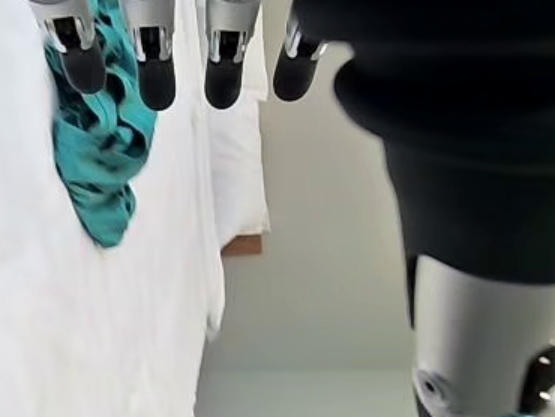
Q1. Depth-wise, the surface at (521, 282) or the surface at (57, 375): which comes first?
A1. the surface at (521, 282)

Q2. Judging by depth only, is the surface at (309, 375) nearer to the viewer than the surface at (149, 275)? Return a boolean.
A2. false

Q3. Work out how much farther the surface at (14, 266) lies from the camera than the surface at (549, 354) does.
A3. about 255mm

